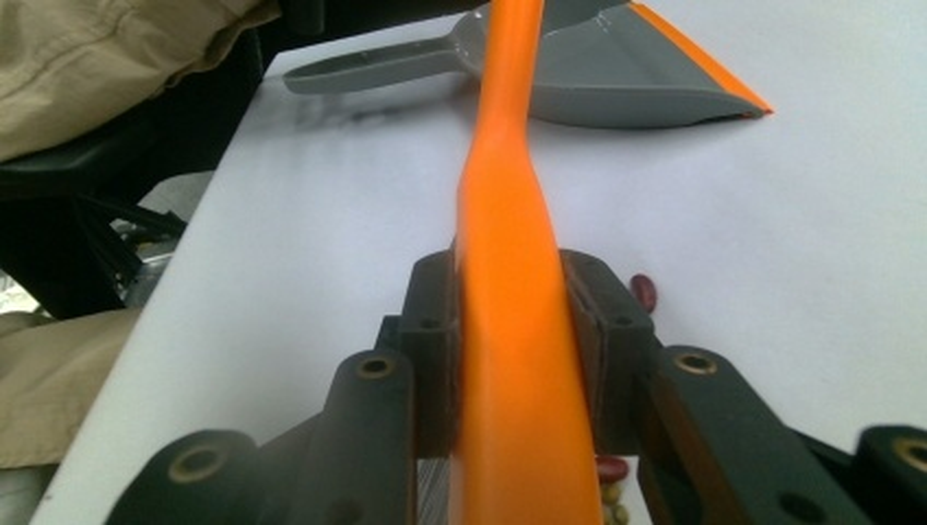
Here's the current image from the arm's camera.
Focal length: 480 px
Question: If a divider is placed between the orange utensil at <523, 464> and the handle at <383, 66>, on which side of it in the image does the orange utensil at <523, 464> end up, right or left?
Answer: right

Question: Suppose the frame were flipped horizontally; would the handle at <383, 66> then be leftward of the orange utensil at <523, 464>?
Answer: no

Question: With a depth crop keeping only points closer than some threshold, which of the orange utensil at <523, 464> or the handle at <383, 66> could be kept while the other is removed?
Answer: the orange utensil

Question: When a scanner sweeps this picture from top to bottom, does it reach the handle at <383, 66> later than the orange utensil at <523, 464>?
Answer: no

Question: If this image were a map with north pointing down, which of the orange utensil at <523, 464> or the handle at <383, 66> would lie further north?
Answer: the orange utensil

